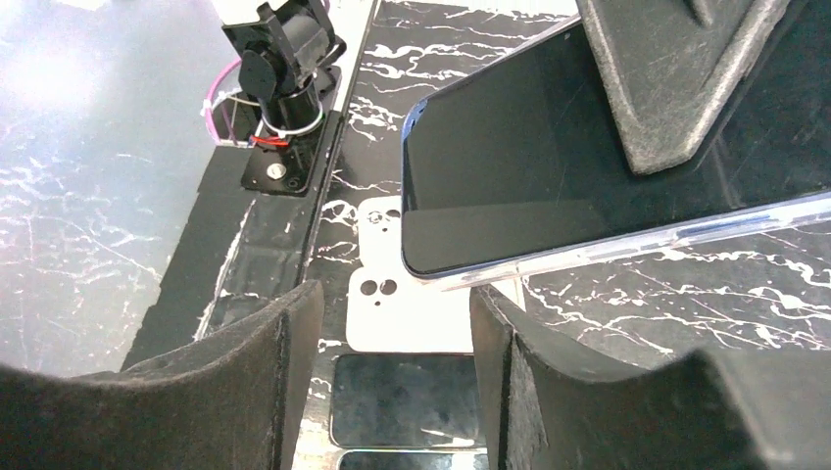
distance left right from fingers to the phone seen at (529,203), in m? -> right 0.040 m
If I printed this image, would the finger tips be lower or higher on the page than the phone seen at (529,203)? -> lower
